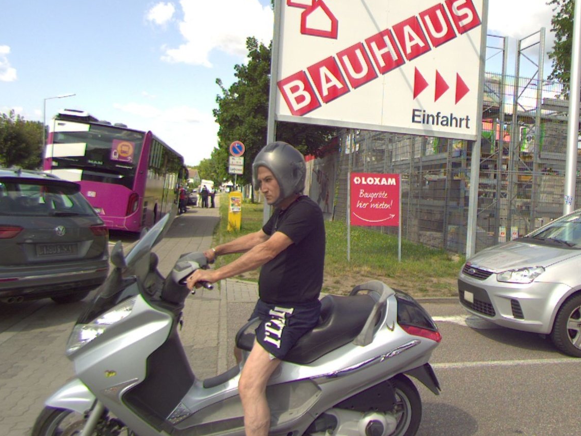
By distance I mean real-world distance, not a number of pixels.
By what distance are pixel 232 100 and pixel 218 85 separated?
2.98 feet

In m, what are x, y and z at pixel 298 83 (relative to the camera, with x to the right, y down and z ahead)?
(0.15, -2.32, 9.11)

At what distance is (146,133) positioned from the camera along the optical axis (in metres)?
14.9

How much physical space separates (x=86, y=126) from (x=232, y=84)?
10.5 m

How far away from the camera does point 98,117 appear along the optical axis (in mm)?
15442

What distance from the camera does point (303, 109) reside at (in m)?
9.20

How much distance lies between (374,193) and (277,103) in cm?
249

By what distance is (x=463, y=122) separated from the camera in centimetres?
959

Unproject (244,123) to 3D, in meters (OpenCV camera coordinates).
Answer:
(-1.92, -3.95, 22.41)

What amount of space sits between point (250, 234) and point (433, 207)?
10349 mm

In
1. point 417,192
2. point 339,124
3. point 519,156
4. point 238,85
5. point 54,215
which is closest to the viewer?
point 54,215

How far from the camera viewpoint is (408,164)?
1442 cm

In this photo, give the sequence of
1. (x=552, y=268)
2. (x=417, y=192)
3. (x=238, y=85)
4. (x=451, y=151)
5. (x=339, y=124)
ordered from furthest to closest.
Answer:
1. (x=238, y=85)
2. (x=417, y=192)
3. (x=451, y=151)
4. (x=339, y=124)
5. (x=552, y=268)

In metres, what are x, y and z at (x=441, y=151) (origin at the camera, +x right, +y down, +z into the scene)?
(4.02, -1.70, 13.01)

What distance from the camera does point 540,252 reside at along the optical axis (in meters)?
4.95

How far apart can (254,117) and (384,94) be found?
13579 millimetres

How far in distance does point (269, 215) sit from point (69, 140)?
1329cm

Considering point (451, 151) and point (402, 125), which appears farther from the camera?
point (451, 151)

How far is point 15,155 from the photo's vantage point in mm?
46353

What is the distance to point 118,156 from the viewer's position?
48.0ft

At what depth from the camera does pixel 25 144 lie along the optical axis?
1812 inches

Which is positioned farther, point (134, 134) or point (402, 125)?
point (134, 134)

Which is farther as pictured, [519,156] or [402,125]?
[519,156]
